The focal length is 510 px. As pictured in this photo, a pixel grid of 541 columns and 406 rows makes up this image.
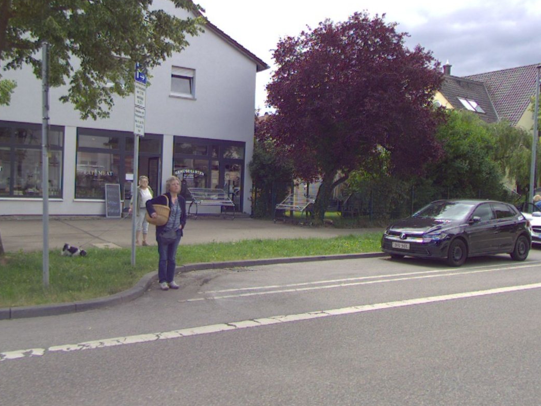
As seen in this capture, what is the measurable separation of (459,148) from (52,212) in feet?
54.6

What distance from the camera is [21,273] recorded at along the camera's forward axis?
7.23 metres

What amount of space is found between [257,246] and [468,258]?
4963mm

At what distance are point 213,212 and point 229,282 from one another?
41.4ft

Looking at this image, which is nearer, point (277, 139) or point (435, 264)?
point (435, 264)

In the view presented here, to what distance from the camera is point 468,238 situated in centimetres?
1230

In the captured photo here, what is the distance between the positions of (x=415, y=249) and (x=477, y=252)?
9.81 ft

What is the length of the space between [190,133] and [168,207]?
489 inches

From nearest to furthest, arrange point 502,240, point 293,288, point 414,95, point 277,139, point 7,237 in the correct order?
point 293,288
point 7,237
point 502,240
point 414,95
point 277,139

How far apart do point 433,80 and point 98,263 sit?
16.5 metres

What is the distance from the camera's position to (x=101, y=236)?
1235cm

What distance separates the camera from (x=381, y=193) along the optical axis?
69.0 feet

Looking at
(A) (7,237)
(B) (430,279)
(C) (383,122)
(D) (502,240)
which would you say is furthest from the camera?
(C) (383,122)

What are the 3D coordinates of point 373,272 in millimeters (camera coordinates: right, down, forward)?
(1879, 1256, 9960)

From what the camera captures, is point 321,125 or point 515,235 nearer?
point 515,235

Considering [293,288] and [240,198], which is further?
[240,198]

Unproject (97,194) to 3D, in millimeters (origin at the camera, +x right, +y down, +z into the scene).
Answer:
(-6251, -295, 17692)

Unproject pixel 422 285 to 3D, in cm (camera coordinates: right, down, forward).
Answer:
(244, 129, 884)

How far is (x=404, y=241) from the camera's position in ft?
39.4

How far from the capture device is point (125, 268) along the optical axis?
27.6 ft

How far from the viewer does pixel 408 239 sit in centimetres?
1190

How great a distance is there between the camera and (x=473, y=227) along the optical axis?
12.4 metres

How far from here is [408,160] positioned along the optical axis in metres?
20.7
